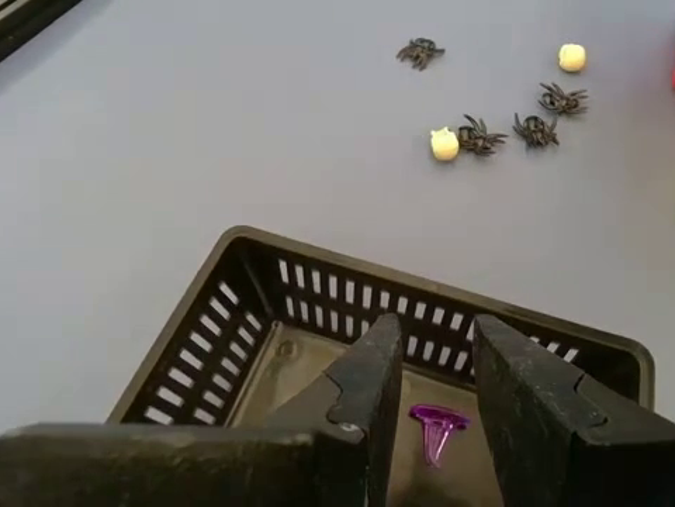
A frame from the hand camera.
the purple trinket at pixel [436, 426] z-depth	18 cm
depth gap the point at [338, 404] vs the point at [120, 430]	3 cm
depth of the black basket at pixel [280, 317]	20 cm
